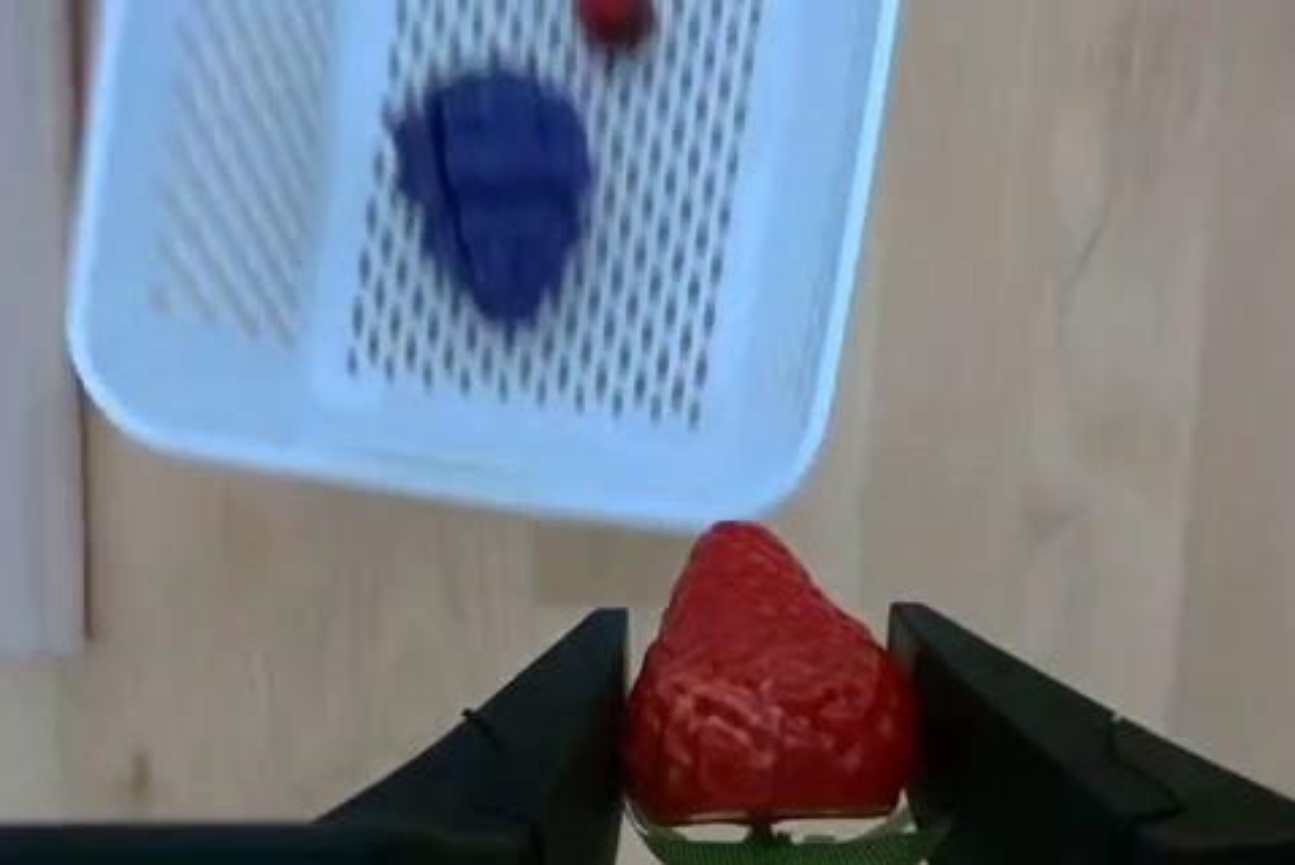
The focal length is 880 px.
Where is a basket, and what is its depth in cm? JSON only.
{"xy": [285, 353], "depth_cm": 23.7}
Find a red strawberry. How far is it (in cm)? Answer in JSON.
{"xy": [768, 700], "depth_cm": 8.7}
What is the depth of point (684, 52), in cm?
25.6
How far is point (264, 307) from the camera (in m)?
0.23
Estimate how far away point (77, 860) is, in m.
0.03
